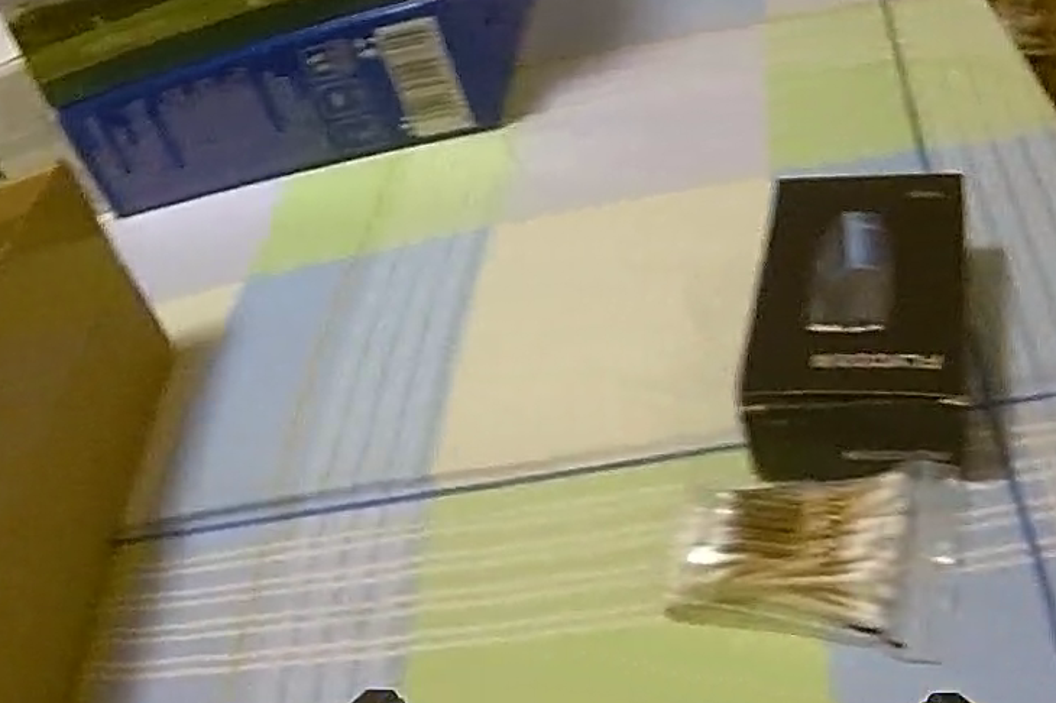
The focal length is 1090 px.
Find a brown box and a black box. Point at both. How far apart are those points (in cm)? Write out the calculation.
Brown box: at (0, 323), depth ≈ 38.7 cm
Black box: at (852, 382), depth ≈ 36.6 cm
Gap across the image ≈ 34.0 cm
Depth gap = 38.7 - 36.6 = 2.1 cm
Total distance = √(gap across the image² + depth gap²) = √(34.0² + 2.1²) = 34.1 cm
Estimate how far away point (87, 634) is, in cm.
41.8
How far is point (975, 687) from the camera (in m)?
0.327
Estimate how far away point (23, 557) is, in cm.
38.3
